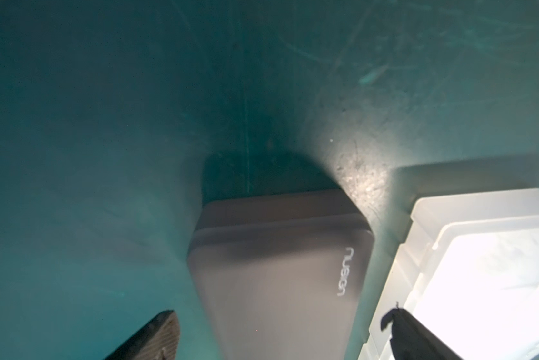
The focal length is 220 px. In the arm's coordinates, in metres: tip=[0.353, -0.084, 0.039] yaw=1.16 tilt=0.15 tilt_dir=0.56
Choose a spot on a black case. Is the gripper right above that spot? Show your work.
Black case: at (281, 282)
Going straight down, the gripper lands at: (285, 309)
Gap right in the image ≈ -0.001 m
Gap up in the image ≈ 0.018 m
Image right, in the arm's axes = (cos(yaw), sin(yaw)) = (cos(1.16), sin(1.16)) = (0.399, 0.917)
Image up, in the arm's axes = (-sin(yaw), cos(yaw)) = (-0.917, 0.399)
Move = gap right × image right + gap up × image up = -0.001 × (0.399, 0.917) + 0.018 × (-0.917, 0.399) = (-0.017, 0.006) m
New position = tip + move = (0.353, -0.084) + (-0.017, 0.006) = (0.336, -0.078) m
Length of the move = √((-0.017)² + 0.006²) = 0.018 m
Lined up (within 0.02 m)? 0.018 < 0.02, so yes
